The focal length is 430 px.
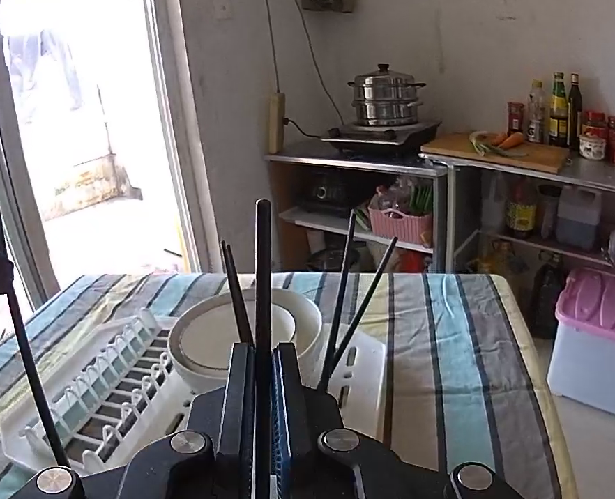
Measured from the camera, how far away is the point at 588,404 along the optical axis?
1119mm

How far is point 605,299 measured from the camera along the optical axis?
1.129 meters

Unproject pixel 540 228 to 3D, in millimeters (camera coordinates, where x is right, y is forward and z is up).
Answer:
(858, 1412, 76)

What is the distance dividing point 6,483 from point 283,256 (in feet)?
5.238

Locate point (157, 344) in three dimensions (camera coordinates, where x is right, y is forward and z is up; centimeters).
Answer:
(-19.3, 52.3, -12.4)

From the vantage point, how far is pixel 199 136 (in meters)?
1.440

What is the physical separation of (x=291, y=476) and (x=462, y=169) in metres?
1.360

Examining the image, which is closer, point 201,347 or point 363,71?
point 201,347

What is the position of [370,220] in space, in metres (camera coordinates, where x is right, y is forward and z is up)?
(0.223, 1.502, 0.101)

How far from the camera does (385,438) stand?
0.370 m

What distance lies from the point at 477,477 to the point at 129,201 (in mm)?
3805

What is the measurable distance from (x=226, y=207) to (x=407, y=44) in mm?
1000

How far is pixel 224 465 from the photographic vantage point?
0.074 meters

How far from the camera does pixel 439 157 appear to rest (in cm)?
123.6

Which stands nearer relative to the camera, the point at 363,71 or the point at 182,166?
the point at 182,166

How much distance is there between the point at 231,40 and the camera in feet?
4.675

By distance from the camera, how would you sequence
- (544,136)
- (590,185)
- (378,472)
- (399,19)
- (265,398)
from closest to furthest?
1. (378,472)
2. (265,398)
3. (590,185)
4. (544,136)
5. (399,19)

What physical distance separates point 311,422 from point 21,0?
3436 mm

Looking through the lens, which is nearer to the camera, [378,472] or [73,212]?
[378,472]

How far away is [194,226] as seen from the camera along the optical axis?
1.608m

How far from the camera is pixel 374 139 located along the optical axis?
137.7 cm

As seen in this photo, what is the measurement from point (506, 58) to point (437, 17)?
322 millimetres

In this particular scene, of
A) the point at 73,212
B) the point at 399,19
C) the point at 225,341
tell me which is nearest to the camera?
the point at 225,341
